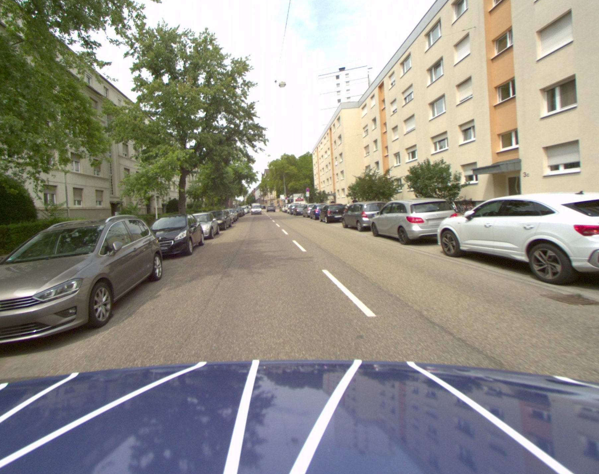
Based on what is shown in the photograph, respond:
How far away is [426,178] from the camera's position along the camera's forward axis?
21675mm

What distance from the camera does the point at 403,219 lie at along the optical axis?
11.1 metres

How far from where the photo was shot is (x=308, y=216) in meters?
33.0

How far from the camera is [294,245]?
12432 mm

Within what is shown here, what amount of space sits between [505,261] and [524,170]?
13.2 metres

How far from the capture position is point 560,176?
607 inches

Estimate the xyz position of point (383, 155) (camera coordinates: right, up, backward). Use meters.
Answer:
(9.59, 9.76, -37.21)

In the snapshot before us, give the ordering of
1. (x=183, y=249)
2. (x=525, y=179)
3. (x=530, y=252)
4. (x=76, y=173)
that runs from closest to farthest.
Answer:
(x=530, y=252) < (x=183, y=249) < (x=525, y=179) < (x=76, y=173)

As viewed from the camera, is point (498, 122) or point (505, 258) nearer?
point (505, 258)

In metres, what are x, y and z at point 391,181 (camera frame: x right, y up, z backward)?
(8.91, 5.66, -31.73)

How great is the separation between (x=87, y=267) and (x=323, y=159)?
216 ft

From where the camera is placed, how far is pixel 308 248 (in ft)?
37.4

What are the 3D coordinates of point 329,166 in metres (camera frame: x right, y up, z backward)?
(5.22, 13.87, -59.56)

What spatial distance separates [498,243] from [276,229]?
1429 centimetres

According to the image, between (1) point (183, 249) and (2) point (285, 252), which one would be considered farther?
(2) point (285, 252)

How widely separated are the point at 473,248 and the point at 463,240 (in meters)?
0.35

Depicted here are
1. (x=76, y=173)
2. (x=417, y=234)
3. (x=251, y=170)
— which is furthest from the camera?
(x=251, y=170)

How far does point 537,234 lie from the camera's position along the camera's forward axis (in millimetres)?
6140

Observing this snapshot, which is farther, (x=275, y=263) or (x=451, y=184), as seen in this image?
(x=451, y=184)

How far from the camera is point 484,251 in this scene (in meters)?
7.47

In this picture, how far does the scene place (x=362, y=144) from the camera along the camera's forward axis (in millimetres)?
44991

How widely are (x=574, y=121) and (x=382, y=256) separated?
11628 mm

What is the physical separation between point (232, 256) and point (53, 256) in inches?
209
